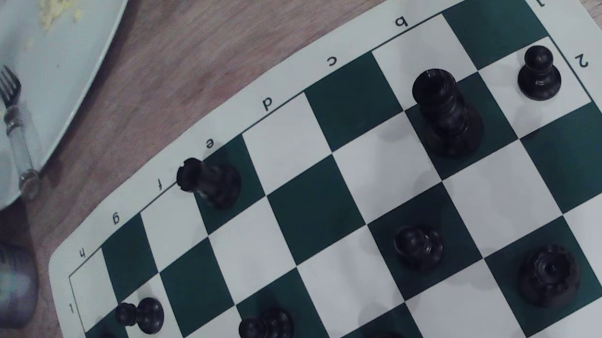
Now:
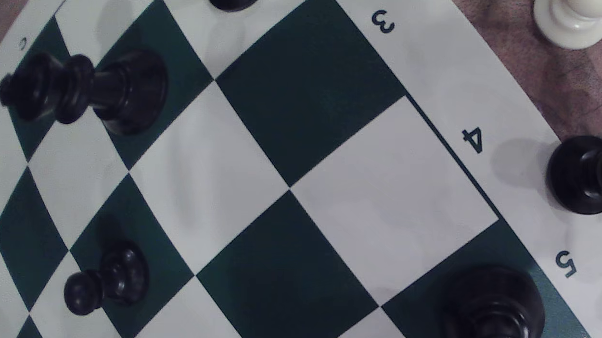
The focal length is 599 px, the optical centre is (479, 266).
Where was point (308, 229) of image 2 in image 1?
[569, 240]
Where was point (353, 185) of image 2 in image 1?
[601, 219]
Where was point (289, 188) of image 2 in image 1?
[562, 214]
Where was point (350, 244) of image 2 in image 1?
[594, 254]
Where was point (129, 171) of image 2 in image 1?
[440, 181]
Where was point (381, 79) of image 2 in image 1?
out of view
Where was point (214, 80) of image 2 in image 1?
[518, 139]
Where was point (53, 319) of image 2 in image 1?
[324, 274]
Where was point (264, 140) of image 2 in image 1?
[549, 183]
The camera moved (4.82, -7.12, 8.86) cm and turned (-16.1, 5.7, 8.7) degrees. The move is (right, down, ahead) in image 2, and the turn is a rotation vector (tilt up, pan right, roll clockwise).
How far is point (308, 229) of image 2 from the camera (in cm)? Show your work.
Match in image 1: (569, 240)
Lens distortion: too large to triangulate
Depth ≈ 14.1 cm
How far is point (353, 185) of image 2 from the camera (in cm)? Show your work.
Match in image 1: (601, 219)
Lens distortion: small
Corrected for the turn = (601, 219) rotated by (16.1, -5.7, -8.7) degrees = (524, 29)
Parallax in x = 524 − 353 = 171 px
Pixels from centre = 524 − 479 = 45 px
Depth = (focal length × move right − pixels from centre × move ahead) ÷ parallax = (599 × 4.82 − 45 × 8.86) ÷ 171 = (2887.18 − 398.7) ÷ 171 = 2488.48 ÷ 171 = 14.6 cm
